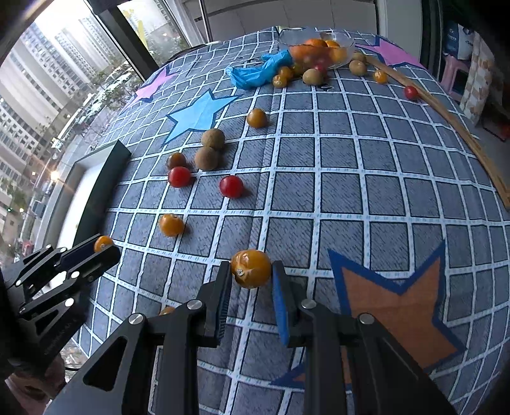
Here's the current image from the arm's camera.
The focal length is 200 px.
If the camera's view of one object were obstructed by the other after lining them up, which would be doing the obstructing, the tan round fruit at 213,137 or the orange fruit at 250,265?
The orange fruit
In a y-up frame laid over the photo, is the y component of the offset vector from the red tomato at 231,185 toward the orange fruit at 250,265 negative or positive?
Negative
